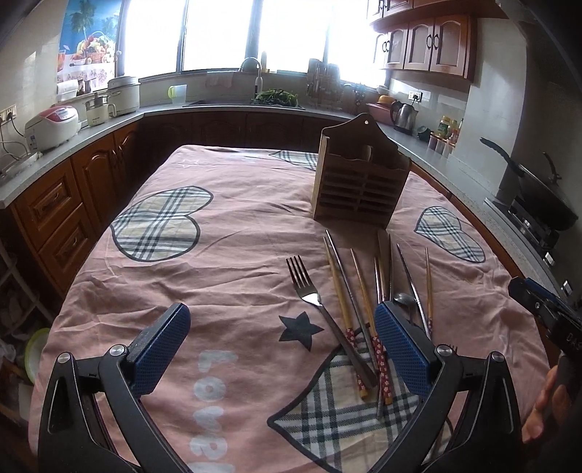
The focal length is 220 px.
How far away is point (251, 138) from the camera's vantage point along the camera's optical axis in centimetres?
130.4

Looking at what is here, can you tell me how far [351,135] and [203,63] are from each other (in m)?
2.00

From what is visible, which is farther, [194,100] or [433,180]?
[194,100]

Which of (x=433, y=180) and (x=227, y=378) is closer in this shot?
(x=227, y=378)

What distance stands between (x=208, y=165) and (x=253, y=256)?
32.9cm

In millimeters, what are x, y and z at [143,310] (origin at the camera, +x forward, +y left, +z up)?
(200, 146, -77)

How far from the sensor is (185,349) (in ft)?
0.59

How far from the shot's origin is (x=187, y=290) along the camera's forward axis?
0.23m

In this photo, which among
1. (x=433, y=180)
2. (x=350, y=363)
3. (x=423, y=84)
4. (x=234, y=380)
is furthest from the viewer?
(x=423, y=84)

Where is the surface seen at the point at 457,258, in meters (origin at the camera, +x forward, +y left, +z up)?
(0.325, -0.335, -0.038)

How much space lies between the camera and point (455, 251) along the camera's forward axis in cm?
34.3

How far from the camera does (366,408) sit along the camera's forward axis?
0.15 meters

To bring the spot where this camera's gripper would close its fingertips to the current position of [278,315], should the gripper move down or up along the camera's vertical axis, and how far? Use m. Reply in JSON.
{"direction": "down", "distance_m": 0.044}

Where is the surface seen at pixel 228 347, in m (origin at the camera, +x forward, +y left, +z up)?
(0.187, 0.048, -0.101)

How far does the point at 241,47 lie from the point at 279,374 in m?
2.23

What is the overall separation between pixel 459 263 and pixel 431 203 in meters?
0.23

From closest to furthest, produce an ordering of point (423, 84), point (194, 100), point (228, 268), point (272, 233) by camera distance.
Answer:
point (228, 268) → point (272, 233) → point (423, 84) → point (194, 100)

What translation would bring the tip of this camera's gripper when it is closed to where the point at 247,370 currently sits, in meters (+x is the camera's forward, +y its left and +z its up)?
(0.042, 0.028, -0.081)

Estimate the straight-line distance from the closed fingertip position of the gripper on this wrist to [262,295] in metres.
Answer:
0.11

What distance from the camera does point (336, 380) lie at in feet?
0.57

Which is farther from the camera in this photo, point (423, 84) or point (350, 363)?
point (423, 84)

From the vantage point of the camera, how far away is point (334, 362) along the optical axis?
18.8 centimetres

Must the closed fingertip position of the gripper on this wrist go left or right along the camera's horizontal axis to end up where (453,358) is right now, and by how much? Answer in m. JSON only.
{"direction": "right", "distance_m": 0.063}

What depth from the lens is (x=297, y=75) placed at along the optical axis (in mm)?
1474

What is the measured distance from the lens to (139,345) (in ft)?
0.22

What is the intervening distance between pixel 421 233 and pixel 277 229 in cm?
28.5

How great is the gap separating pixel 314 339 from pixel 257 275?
0.326 ft
